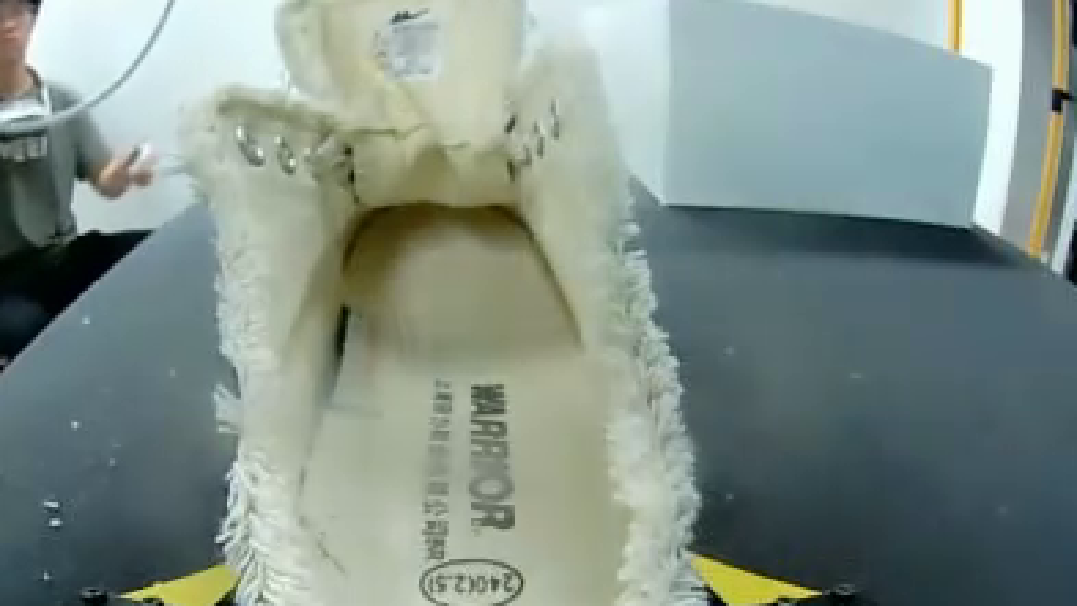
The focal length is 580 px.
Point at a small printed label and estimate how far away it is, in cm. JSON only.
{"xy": [461, 585], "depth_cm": 9.9}
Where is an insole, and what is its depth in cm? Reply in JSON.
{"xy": [461, 516], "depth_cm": 11.3}
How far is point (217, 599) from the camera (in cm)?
8.2
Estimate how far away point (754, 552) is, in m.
0.120
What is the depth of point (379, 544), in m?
0.106
